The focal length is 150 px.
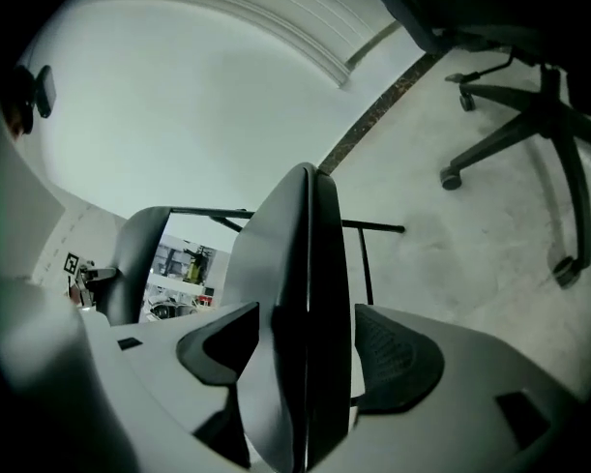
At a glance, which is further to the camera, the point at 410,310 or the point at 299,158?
the point at 299,158

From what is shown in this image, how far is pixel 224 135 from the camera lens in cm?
61.4

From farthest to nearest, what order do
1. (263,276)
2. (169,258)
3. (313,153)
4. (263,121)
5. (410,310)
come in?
(169,258)
(313,153)
(263,121)
(410,310)
(263,276)

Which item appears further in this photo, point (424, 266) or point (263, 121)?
point (263, 121)

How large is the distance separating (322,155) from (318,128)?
6.02 inches

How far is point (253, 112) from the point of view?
1.834ft

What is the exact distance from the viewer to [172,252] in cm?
472.2

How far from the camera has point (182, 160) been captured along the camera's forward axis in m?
0.645

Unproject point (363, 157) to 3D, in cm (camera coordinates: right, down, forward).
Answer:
(35.2, -41.6, 65.7)

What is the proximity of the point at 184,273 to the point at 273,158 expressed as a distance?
613.5 cm

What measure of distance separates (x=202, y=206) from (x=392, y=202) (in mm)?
1082

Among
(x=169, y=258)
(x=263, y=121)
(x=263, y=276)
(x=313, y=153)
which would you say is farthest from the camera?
(x=169, y=258)

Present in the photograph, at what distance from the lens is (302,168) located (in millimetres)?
151

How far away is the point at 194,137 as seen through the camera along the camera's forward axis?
58.1 cm

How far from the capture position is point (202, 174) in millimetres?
737

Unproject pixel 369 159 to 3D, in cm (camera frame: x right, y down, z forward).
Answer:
(36.8, -38.5, 61.8)

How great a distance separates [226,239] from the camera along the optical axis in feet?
3.750

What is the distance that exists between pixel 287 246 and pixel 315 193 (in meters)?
0.056

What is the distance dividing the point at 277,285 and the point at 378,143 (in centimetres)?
81.8

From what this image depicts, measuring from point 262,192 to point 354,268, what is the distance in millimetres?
694

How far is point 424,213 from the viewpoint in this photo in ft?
1.215

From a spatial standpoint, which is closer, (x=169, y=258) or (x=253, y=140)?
(x=253, y=140)

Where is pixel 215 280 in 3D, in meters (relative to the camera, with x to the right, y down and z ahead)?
(-2.136, 1.186, 3.543)
